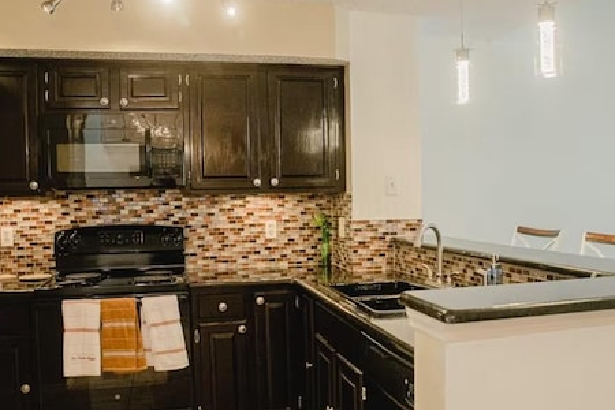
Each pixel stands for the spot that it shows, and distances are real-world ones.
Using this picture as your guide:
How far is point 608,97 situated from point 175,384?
13.3ft

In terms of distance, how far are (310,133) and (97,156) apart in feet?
3.98

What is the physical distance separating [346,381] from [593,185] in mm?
3333

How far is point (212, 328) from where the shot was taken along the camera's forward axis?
305 cm

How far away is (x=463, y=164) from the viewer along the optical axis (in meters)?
4.30

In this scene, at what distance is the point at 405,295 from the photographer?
1394 millimetres

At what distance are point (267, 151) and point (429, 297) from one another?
6.97ft

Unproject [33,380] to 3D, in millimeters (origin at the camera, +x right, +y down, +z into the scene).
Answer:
(-1405, 902, 2913)

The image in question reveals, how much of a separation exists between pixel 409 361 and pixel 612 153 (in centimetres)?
382

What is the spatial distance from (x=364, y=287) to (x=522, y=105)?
2375mm

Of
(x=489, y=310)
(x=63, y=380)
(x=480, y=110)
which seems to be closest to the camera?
(x=489, y=310)

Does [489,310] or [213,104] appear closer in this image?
[489,310]

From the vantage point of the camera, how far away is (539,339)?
4.32 ft

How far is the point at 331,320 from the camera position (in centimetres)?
257

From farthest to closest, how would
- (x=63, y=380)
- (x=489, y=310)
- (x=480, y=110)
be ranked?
(x=480, y=110) → (x=63, y=380) → (x=489, y=310)

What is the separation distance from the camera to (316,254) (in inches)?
147

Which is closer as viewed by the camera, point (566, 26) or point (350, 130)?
point (350, 130)

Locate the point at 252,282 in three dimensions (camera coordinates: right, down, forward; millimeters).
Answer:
(-302, 424, 3098)

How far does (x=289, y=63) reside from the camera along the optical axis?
11.0 feet

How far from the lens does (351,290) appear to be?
291cm

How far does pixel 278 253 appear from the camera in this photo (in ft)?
12.1

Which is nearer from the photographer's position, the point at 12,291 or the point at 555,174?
the point at 12,291

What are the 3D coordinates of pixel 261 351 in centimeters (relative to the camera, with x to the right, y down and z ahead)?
(-25, 81, 310)
